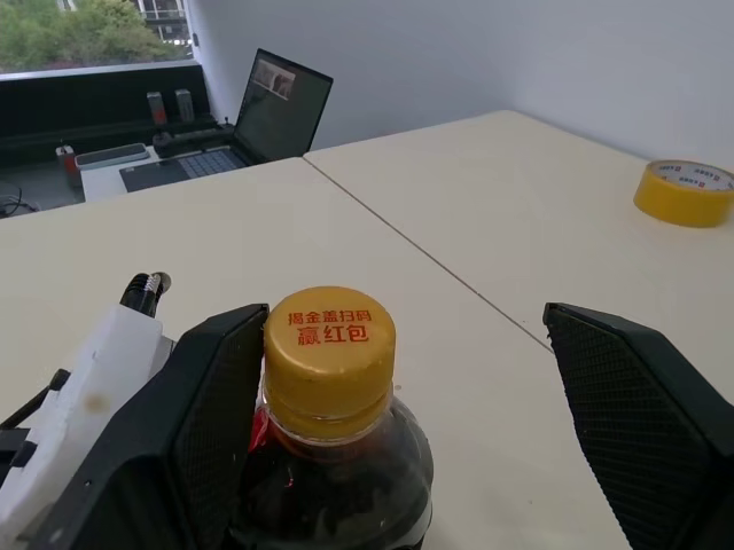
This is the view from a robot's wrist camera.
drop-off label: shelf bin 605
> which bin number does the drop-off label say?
bin 605
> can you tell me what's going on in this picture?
a gripper's two black fingers are open over a pale table, with a dark bottle between them near the left finger, a roll of tape off to the right and an open laptop in the background.
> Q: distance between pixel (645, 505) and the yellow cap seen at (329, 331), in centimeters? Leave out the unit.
6.1
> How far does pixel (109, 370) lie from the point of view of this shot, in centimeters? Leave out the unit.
9.5
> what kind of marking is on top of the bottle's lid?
red chinese characters
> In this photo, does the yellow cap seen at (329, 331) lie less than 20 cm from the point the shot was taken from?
Yes.
